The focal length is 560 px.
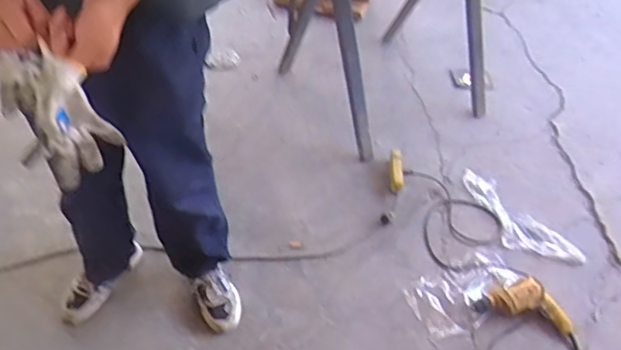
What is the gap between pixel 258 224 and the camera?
65.96 inches

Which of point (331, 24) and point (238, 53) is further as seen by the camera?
point (238, 53)

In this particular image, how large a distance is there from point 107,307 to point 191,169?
57.5 centimetres

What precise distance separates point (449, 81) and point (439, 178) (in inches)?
18.54

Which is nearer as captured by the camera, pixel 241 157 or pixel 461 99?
pixel 241 157

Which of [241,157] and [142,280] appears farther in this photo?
[241,157]

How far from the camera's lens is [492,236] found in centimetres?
170.4

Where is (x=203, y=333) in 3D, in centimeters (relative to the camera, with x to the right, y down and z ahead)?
(-28.3, 41.9, 148.2)

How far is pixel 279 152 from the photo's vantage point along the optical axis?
6.112 ft

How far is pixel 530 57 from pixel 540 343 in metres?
1.33

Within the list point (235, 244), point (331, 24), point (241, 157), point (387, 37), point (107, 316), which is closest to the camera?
point (107, 316)

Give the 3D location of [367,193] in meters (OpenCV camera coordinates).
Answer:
(0.181, 0.060, 1.781)

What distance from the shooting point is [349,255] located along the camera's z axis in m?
1.66

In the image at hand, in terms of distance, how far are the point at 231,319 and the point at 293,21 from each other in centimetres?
116.7

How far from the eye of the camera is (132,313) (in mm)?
1500

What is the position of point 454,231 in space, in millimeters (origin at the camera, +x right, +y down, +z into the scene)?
(438, 173, 1709)

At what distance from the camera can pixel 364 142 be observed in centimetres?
192.2

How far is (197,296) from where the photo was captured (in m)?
1.51

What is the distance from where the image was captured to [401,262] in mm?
1645

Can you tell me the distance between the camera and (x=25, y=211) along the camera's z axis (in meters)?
1.68

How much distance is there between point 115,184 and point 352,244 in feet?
2.33

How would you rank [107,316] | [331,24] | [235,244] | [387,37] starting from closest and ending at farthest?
[107,316], [235,244], [331,24], [387,37]

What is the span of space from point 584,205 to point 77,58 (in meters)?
1.62
